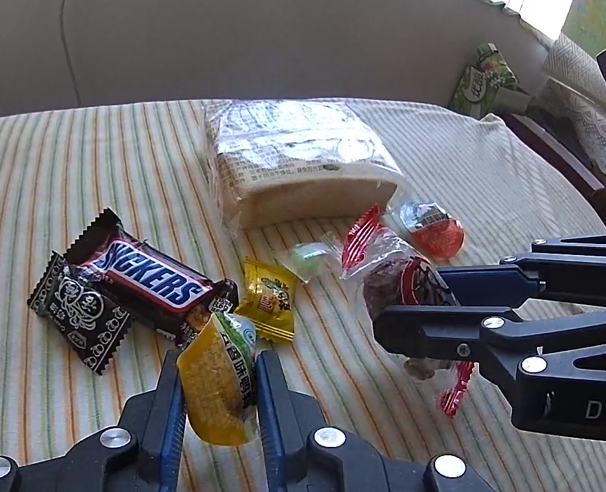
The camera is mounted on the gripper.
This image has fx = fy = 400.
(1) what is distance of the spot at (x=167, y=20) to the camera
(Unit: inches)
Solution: 20.7 inches
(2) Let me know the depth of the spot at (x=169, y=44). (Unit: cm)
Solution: 55.6 centimeters
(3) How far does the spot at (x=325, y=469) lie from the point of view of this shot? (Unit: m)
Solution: 0.074 meters
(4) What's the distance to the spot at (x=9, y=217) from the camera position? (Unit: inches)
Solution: 6.7 inches
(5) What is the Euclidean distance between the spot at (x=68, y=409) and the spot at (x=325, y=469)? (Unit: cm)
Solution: 10.1 centimeters
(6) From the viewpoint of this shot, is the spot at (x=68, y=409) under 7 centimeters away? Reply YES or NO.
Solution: NO
